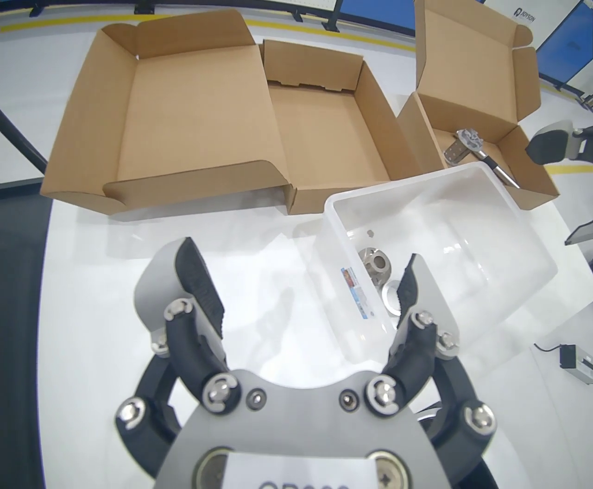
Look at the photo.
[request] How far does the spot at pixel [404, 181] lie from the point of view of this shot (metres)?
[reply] Maybe 0.283 metres.
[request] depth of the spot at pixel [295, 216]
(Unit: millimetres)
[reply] About 331 millimetres.
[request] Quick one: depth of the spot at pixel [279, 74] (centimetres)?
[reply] Roughly 41.7 centimetres.
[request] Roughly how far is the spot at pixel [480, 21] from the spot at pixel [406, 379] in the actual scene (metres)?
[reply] 0.772 metres or so.
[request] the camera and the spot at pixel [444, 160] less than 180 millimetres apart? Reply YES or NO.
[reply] NO
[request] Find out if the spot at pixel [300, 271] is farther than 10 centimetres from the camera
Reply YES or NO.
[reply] YES
